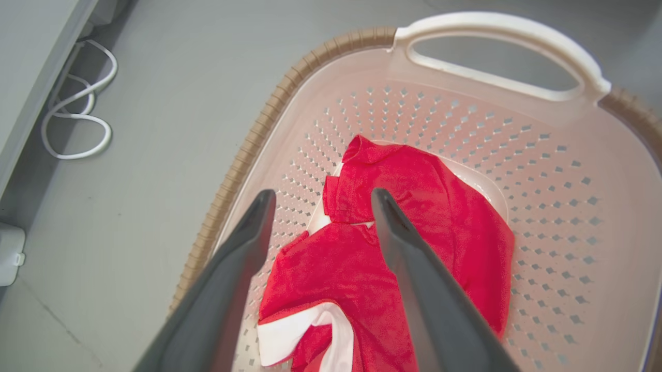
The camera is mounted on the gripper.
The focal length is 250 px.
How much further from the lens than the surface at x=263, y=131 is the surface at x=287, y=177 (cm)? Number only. 4.9
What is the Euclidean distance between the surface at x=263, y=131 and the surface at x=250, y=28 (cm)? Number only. 28.5
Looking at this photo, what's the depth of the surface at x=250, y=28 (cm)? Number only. 36.4
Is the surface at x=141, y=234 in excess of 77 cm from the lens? No
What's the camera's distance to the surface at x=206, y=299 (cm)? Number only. 6.1
